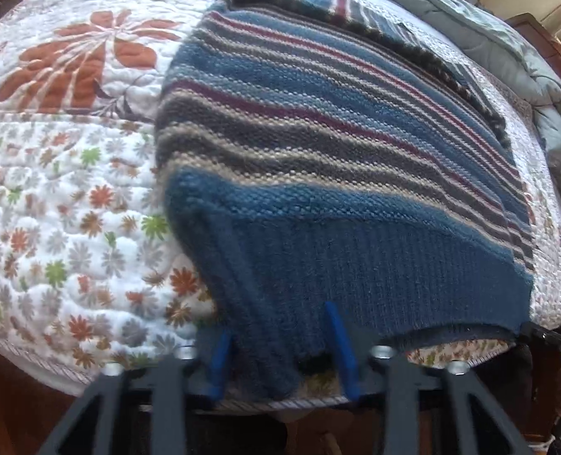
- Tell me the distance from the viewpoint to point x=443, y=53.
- The depth of point x=443, y=53 is 44.9 centimetres.
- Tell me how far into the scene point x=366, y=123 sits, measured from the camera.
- The range from the camera to point x=366, y=123 is 18.5 centimetres.
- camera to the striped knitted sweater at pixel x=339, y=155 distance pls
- Measured from the camera, the striped knitted sweater at pixel x=339, y=155 is 16.2 centimetres away.
